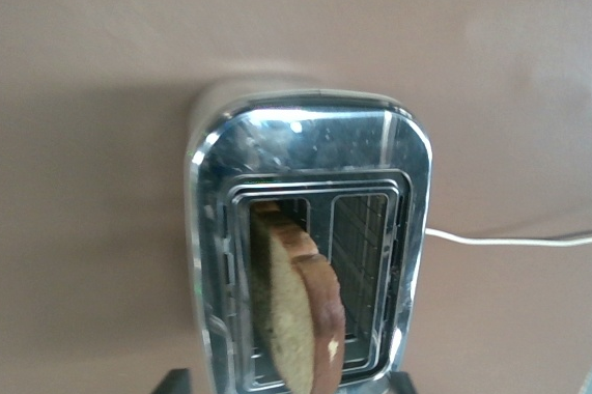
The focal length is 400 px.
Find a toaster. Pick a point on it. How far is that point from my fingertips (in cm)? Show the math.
Where the fingertips would meet: pixel (293, 386), depth: about 16.4 cm
Toaster: pixel (341, 158), depth: about 23.4 cm
Ahead = object depth - fingertip depth = 23.4 - 16.4 = 7.0 cm
Right of the fingertips: about 2.3 cm
Down from the fingertips: about -10.7 cm
Total distance = sqrt(ahead^2 + right^2 + down^2) = sqrt(7.0^2 + 2.3^2 + (-10.7)^2) = 13.0 cm
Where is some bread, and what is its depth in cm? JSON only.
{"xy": [298, 306], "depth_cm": 22.4}
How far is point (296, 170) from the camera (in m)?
0.229
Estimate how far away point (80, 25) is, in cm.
31.9
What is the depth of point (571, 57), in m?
0.457
